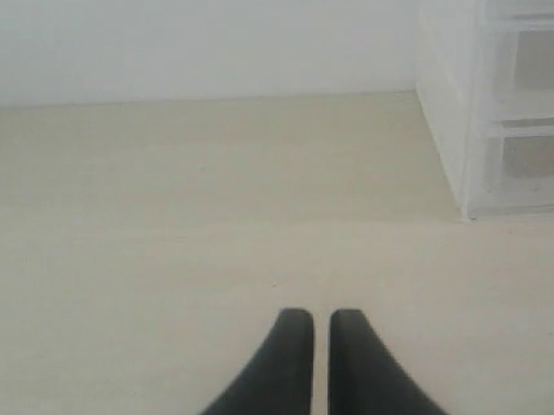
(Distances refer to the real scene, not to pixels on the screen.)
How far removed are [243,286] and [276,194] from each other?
11.8cm

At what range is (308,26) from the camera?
2.138 ft

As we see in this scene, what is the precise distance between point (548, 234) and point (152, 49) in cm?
43.7

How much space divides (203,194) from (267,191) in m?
0.054

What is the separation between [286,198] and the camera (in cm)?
52.6

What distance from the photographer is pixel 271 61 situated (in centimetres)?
67.5

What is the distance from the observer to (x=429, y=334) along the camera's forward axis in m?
0.381

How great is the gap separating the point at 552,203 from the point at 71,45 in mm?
496

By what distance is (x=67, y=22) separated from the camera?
666mm

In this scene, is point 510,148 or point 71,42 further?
point 71,42

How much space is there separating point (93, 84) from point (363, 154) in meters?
0.312

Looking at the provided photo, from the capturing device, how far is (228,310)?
16.42 inches

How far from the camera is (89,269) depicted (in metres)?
0.471

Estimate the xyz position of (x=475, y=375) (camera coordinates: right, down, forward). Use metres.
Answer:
(0.111, 0.094, 0.351)

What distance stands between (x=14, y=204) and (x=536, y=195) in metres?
0.424

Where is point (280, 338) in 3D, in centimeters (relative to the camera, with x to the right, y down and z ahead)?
(0.1, 2.1, 10.4)

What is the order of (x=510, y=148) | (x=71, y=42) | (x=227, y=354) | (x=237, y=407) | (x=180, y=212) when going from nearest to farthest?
(x=237, y=407) < (x=227, y=354) < (x=510, y=148) < (x=180, y=212) < (x=71, y=42)

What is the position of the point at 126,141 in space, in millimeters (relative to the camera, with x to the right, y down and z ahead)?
(-148, -65, 644)

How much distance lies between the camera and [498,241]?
450 mm

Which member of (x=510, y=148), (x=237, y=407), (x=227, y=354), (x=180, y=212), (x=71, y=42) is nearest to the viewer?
(x=237, y=407)

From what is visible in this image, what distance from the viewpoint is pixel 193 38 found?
666 mm

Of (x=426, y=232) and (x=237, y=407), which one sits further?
(x=426, y=232)

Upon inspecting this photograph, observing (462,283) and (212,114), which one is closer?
(462,283)
